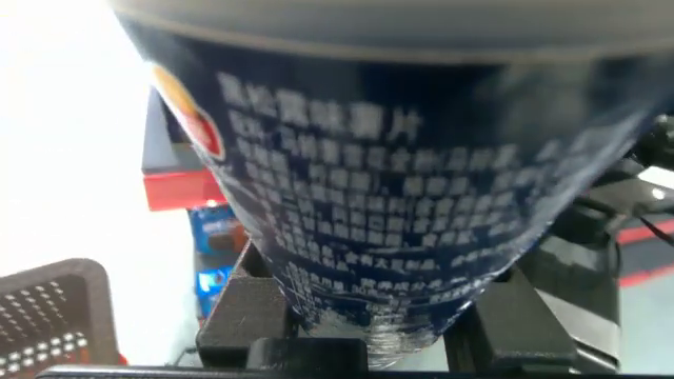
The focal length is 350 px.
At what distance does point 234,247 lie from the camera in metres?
0.718

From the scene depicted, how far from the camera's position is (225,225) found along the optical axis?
0.704m

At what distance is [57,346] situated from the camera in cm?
34.6
